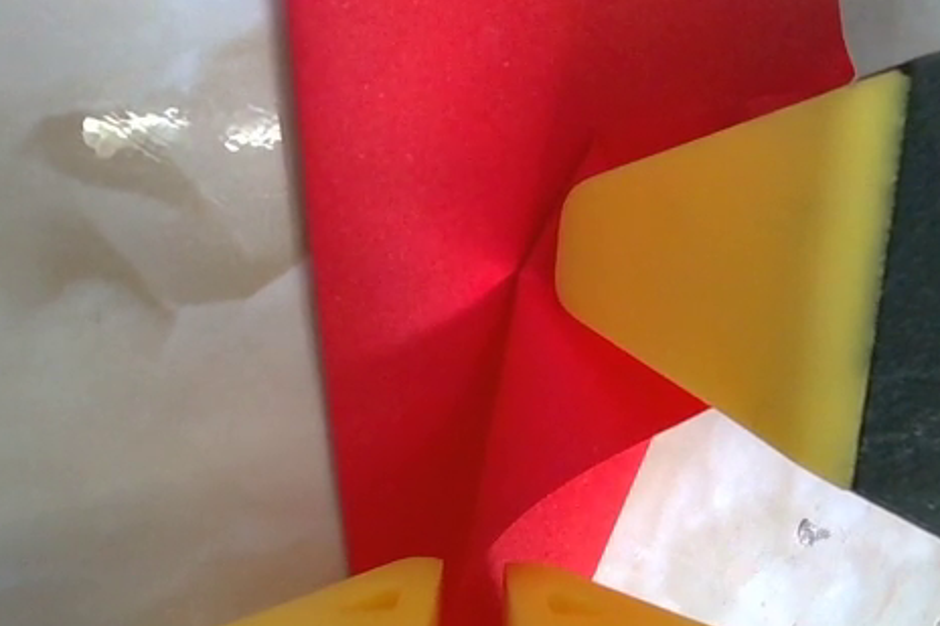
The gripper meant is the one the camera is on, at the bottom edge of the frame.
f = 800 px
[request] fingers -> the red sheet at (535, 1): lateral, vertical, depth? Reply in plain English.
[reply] The displacement from the fingertips to the red sheet in the end-effector frame is 0.007 m right, 0.063 m up and 0.032 m forward.
